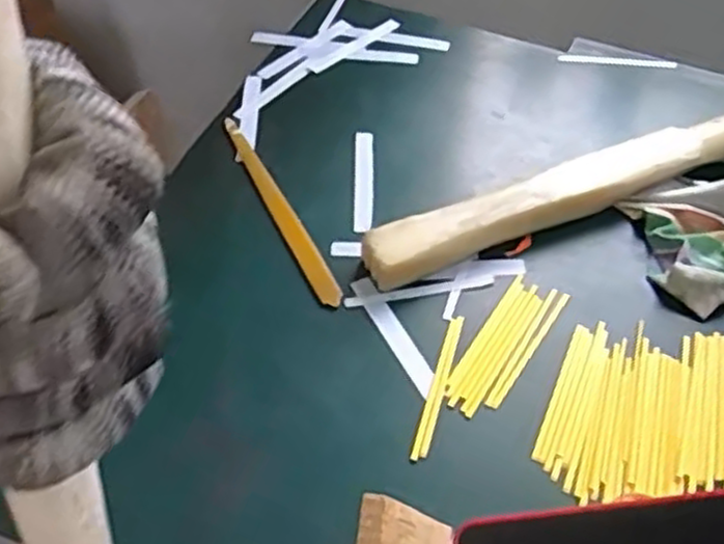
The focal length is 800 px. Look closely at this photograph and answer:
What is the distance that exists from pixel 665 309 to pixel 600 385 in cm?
8.8

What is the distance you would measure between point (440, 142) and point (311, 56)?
153 millimetres

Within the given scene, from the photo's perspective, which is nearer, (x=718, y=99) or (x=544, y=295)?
(x=544, y=295)

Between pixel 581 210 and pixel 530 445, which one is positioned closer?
pixel 530 445

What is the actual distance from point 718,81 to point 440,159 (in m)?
0.285

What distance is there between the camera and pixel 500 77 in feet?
2.379

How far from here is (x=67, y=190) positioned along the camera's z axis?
14.1 cm

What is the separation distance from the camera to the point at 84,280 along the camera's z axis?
5.79 inches

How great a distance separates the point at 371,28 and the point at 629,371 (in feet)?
1.351

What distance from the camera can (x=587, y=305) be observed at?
56.4 cm

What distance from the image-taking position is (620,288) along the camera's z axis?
0.577 metres

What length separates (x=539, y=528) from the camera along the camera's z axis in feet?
1.353

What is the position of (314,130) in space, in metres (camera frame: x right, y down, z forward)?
(-0.040, -0.121, 0.680)

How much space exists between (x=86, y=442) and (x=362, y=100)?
0.556 m

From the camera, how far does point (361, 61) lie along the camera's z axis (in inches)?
28.65

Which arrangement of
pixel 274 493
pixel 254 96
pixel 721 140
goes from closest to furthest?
pixel 274 493 < pixel 721 140 < pixel 254 96

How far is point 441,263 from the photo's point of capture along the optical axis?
57.4cm

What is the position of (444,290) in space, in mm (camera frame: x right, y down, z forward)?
(60, 13, 574)

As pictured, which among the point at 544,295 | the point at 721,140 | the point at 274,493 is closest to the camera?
the point at 274,493

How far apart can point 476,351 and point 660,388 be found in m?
0.124

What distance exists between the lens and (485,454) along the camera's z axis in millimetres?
496

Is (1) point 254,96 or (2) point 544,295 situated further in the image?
(1) point 254,96

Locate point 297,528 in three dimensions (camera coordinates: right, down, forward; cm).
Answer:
(-3.8, 15.3, 47.5)
